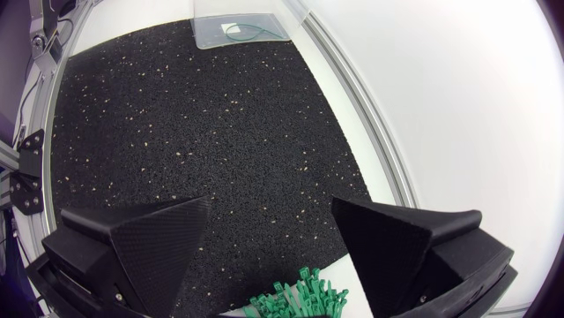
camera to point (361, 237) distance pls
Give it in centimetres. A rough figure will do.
7 centimetres

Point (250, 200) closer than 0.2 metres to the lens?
No

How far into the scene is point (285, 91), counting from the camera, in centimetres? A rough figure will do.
38 centimetres

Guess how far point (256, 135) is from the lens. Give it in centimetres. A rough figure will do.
33 centimetres

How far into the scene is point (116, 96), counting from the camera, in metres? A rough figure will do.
0.28 metres

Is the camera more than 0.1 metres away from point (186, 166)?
Yes

